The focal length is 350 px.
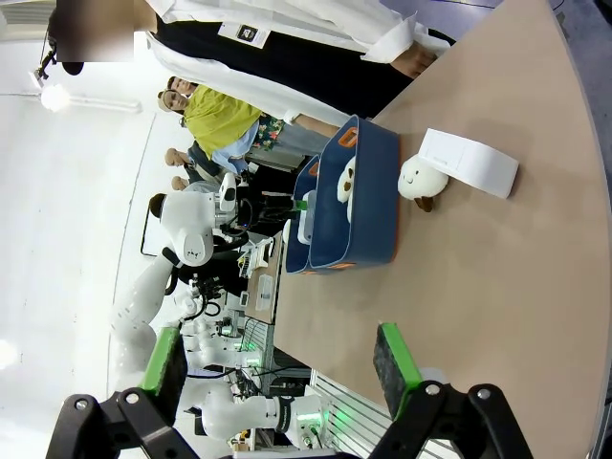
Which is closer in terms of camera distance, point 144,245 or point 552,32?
point 552,32

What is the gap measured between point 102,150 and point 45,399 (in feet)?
9.977

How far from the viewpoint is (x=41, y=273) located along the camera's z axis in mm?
3169

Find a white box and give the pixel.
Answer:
(469, 163)

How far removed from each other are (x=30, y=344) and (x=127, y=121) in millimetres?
2889

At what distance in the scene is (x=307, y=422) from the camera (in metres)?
0.791

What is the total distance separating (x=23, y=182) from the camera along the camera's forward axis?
124.60 inches

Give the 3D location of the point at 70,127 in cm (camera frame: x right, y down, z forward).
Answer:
(-277.7, -135.8, 341.0)

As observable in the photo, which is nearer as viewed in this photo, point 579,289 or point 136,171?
point 579,289

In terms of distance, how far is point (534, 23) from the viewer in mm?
341

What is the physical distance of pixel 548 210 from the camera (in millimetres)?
332

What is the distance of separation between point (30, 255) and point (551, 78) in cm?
443.5

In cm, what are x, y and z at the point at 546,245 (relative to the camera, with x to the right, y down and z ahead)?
(28.0, 0.6, 33.0)

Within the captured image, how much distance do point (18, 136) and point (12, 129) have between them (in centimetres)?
16.2

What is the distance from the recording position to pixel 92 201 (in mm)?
3451

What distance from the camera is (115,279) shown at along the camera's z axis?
346.1 centimetres

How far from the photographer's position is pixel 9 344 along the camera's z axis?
2915 mm

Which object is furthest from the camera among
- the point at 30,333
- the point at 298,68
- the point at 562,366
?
the point at 30,333
